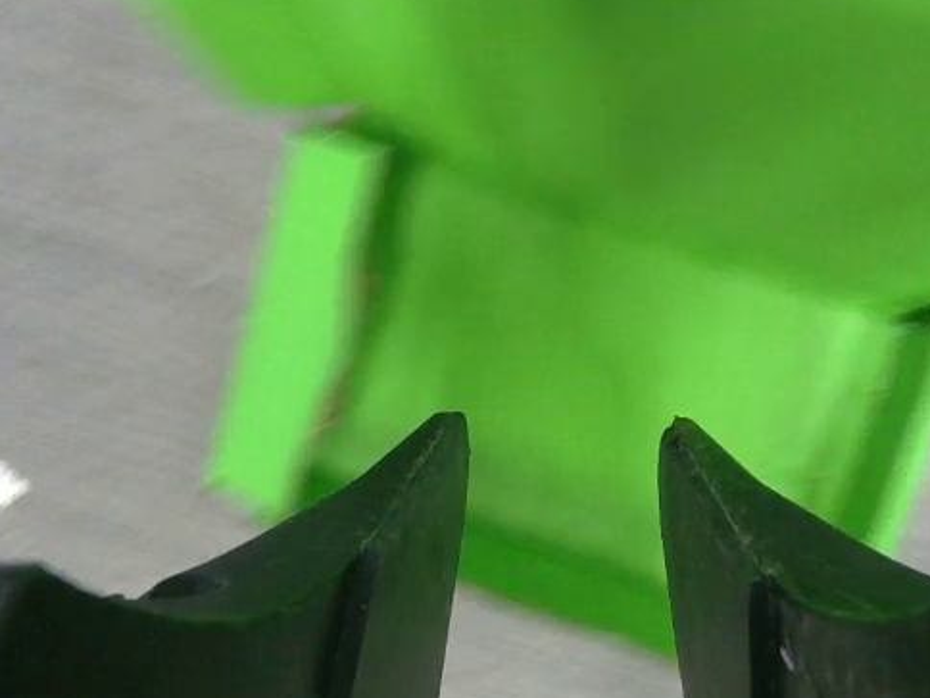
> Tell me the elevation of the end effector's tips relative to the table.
0.038 metres.
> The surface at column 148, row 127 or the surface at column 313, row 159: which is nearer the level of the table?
The surface at column 148, row 127.
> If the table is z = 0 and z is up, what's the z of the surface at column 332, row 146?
0.031 metres.
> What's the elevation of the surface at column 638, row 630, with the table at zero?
0.015 metres.
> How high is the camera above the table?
0.183 metres.
